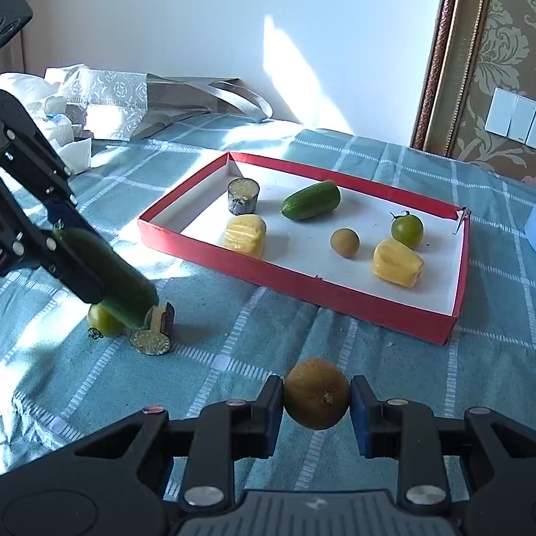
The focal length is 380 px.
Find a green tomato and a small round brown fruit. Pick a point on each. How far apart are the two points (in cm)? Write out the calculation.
Green tomato: at (407, 227), depth ≈ 38.3 cm
Small round brown fruit: at (345, 243), depth ≈ 36.6 cm
Gap across the image ≈ 7.0 cm
Depth gap = 38.3 - 36.6 = 1.7 cm
Distance = sqrt(gap across the image^2 + depth gap^2) = sqrt(7.0^2 + 1.7^2) = 7.2 cm
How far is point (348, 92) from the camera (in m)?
0.729
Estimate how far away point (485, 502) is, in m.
0.051
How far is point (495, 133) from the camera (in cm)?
61.1
